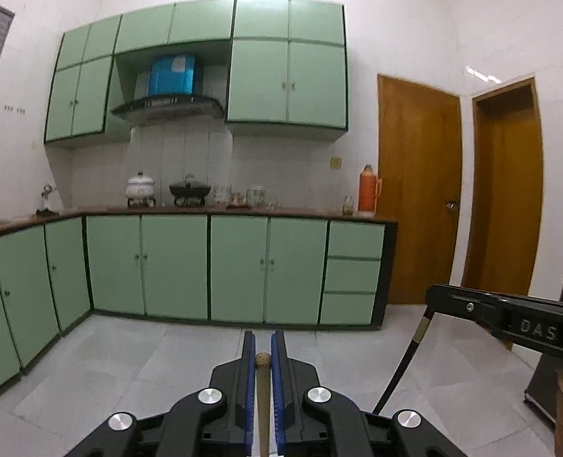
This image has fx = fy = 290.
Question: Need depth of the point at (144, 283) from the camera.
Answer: Approximately 1.78 metres.

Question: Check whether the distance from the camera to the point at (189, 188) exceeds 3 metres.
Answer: No.

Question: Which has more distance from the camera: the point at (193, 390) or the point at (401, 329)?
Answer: The point at (401, 329).

